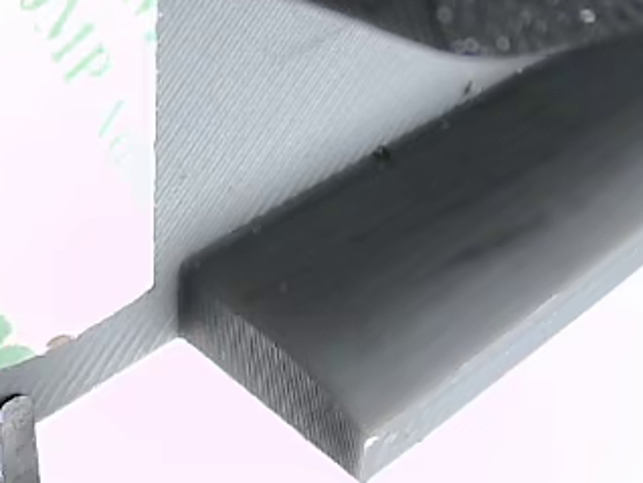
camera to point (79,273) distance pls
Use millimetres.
around 99 millimetres
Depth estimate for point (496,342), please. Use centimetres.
around 11.3 centimetres
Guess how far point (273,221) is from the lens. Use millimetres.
around 115 millimetres
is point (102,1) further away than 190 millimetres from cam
no
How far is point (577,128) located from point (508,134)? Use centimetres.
around 0.8 centimetres
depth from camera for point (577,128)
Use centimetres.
around 13.1 centimetres
